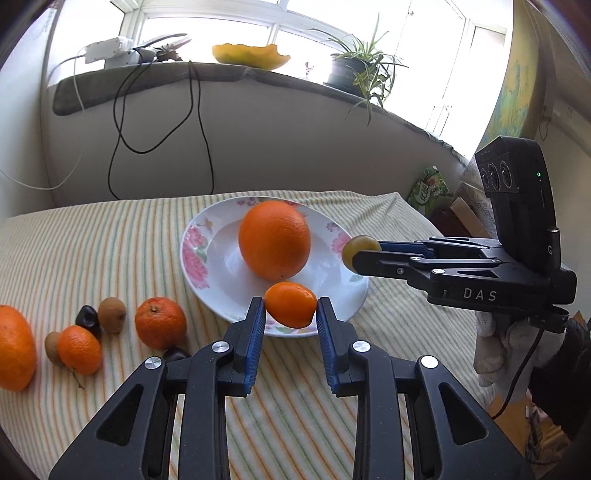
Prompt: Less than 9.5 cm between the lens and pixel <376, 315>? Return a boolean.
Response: false

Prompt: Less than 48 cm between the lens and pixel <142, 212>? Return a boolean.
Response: true

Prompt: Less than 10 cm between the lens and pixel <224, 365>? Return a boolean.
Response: true

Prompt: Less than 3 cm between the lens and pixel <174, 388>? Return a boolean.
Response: false

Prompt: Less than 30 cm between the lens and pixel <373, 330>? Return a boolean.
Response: true

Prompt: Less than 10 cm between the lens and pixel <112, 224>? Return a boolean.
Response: false

